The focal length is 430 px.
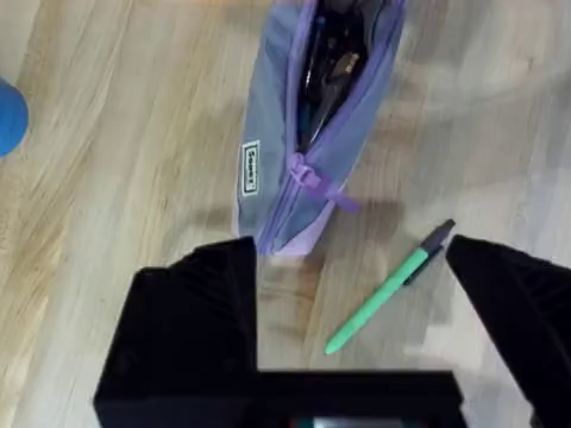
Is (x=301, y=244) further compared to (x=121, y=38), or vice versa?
(x=121, y=38)

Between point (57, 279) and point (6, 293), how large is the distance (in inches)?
2.01

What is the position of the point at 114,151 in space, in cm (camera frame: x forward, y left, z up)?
(38.2, 15.5, 5.6)

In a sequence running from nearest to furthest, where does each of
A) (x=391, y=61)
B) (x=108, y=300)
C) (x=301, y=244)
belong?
1. (x=391, y=61)
2. (x=301, y=244)
3. (x=108, y=300)

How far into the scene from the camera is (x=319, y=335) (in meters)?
0.361

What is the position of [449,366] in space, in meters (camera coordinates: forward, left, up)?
(0.355, -0.130, -0.122)

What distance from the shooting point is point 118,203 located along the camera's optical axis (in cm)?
37.8

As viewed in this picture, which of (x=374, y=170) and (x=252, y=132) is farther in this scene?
(x=374, y=170)

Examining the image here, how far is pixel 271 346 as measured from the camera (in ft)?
1.188

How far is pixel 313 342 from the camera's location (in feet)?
1.183

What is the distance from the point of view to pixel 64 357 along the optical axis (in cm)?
37.0

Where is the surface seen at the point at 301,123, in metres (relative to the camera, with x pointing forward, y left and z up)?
(0.286, -0.010, 0.060)

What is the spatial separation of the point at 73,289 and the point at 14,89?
0.628ft

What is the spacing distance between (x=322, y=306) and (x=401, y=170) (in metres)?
0.130

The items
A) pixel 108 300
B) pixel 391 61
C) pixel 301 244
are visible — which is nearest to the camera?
pixel 391 61

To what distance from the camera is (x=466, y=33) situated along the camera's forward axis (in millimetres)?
375

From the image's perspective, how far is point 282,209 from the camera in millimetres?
289

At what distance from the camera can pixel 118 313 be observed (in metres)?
0.372

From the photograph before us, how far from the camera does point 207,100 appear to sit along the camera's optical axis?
0.382 metres

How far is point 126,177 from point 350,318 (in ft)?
0.752

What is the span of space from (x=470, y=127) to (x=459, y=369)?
0.641 feet

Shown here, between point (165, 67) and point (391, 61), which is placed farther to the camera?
point (165, 67)

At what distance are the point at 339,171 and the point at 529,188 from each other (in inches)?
6.75
